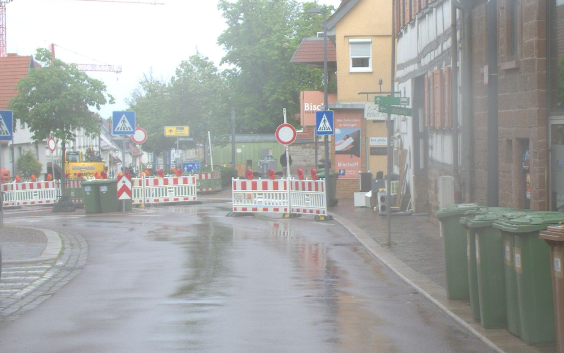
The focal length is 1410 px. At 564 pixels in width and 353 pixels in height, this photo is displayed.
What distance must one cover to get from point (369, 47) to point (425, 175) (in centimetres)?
1464

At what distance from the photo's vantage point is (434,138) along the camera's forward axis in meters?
37.1

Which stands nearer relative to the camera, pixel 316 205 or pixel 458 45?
pixel 458 45

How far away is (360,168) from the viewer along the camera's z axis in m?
51.6

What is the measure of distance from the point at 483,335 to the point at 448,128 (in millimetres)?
18909

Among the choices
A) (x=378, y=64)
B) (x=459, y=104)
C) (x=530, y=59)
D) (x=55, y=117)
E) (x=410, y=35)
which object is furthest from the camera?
(x=378, y=64)

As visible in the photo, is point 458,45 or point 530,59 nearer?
point 530,59

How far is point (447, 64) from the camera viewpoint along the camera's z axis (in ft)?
105

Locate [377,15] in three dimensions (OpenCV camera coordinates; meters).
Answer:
(3.46, -5.77, 51.11)

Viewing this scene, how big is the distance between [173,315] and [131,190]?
2975 centimetres

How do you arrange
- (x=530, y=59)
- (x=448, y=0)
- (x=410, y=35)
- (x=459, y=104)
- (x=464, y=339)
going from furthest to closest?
(x=410, y=35) > (x=448, y=0) > (x=459, y=104) > (x=530, y=59) > (x=464, y=339)

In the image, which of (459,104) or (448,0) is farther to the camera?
(448,0)

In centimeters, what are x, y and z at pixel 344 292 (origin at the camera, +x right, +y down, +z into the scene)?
(192, 356, 4356)

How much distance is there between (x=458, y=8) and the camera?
29206 millimetres

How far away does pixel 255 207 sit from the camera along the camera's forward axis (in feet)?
132

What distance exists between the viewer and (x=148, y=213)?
44055 mm

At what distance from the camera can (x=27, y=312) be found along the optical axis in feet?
52.4

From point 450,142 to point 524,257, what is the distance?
18.8 m

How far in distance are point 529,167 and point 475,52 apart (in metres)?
3.92

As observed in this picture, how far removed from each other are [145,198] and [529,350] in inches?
1590

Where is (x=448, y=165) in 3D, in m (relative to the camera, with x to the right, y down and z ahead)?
(3.72, -0.24, 31.67)

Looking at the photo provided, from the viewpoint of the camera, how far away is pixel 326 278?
144 feet

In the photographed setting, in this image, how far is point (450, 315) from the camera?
14.9m
